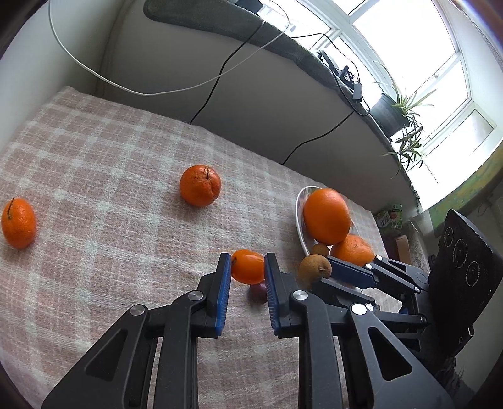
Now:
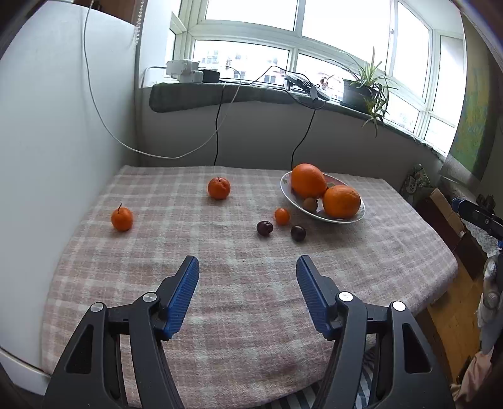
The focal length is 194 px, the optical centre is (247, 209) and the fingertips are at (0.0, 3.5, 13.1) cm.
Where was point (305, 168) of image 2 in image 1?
[332, 198]
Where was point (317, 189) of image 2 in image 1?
[337, 236]
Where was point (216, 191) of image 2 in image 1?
[196, 195]
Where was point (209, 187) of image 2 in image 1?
[184, 179]
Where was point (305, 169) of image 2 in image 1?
[332, 201]
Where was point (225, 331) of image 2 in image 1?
out of view
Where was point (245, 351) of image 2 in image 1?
out of view
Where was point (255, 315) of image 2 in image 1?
out of view
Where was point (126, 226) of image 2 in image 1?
[22, 243]
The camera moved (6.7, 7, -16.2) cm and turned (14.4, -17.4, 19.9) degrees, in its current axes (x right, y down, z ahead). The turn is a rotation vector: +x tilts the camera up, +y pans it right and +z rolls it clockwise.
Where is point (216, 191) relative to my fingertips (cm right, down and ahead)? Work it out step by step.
In image 1: (196, 195)
Lens distortion: small
With the camera's turn undone = (196, 195) rotated by (-14.4, 17.4, -19.9) degrees = (262, 251)
Disparity in y = 251 − 191 = 60 px
Pixels from centre = 251 − 209 = 42 px
Depth = (focal length × move down − pixels from centre × move ahead) / disparity = (194 × 7 − 42 × (-16.2)) / 60 = (1358 − (-680.4)) / 60 = 2038.4 / 60 = 34.0 cm
Right of the camera = (x − centre x) × depth / focal length = (216 − 247) × 34.0 / 194 = -5.4 cm
Down from the camera = (y − centre y) × depth / focal length = (191 − 209) × 34.0 / 194 = -3.2 cm
From the fingertips = (right, down, depth) − fingertips = (-5.4, -3.2, 34.0) − (0.0, 3.5, 13.1) = (-5.4, -6.7, 20.9) cm
Between the fingers? no
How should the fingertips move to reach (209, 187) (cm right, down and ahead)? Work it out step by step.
In image 1: (184, 179)
Lens distortion: small
With the camera's turn undone = (184, 179) rotated by (-14.4, 17.4, -19.9) degrees = (246, 240)
Disparity in y = 240 − 187 = 53 px
Pixels from centre = 240 − 209 = 31 px
Depth = (focal length × move down − pixels from centre × move ahead) / disparity = (194 × 7 − 31 × (-16.2)) / 53 = (1358 − (-502.2)) / 53 = 1860.2 / 53 = 35.1 cm
Right of the camera ≈ -7.1 cm
Down from the camera ≈ -4.0 cm
From the fingertips = (right, down, depth) − fingertips = (-7.1, -4.0, 35.1) − (0.0, 3.5, 13.1) = (-7.1, -7.5, 22.0) cm
Between the fingers? no
